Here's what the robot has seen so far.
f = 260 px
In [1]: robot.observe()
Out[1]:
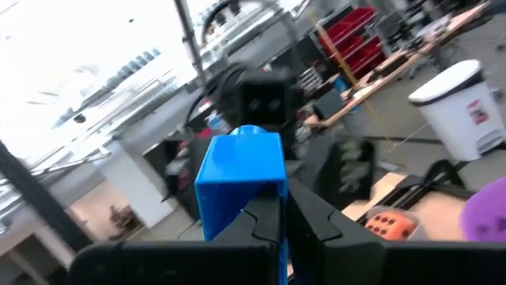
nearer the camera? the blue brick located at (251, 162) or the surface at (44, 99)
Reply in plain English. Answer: Measured from the camera, the closer of the blue brick located at (251, 162) and the surface at (44, 99) is the blue brick located at (251, 162).
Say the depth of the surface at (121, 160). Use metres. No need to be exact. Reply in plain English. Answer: From where the picture was taken, the surface at (121, 160) is about 4.7 m away.
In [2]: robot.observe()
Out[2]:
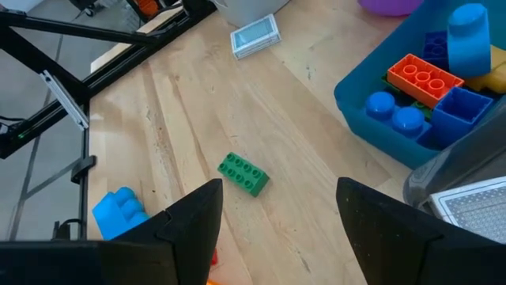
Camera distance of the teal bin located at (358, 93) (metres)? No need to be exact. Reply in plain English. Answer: The estimated depth of the teal bin located at (358, 93) from the camera is 0.3 m.
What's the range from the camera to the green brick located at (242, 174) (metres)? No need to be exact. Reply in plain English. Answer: The camera sees the green brick located at (242, 174) at a depth of 0.3 m.
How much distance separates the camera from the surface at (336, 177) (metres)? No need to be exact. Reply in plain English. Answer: In this image, the depth of the surface at (336, 177) is roughly 0.3 m.
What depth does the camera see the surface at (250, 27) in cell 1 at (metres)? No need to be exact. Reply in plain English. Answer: The camera's distance to the surface at (250, 27) in cell 1 comes out to 4.5 m.
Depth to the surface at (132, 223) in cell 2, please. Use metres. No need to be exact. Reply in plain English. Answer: The depth of the surface at (132, 223) in cell 2 is 0.3 m.
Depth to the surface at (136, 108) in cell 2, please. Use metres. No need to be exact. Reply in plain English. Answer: From the lens, the surface at (136, 108) in cell 2 is about 0.5 m away.
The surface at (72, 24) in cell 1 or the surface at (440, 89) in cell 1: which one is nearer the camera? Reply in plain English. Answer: Of the surface at (72, 24) in cell 1 and the surface at (440, 89) in cell 1, the lower depth value goes to the surface at (440, 89) in cell 1.
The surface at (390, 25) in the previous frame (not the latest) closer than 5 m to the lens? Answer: Yes.
